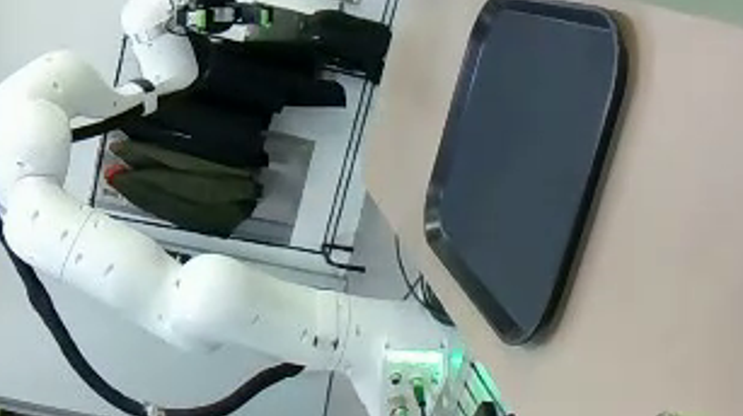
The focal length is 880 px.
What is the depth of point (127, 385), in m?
4.622
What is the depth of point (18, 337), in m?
4.424
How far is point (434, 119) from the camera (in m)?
1.012
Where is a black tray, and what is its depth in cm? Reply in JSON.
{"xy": [543, 73], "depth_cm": 72.6}
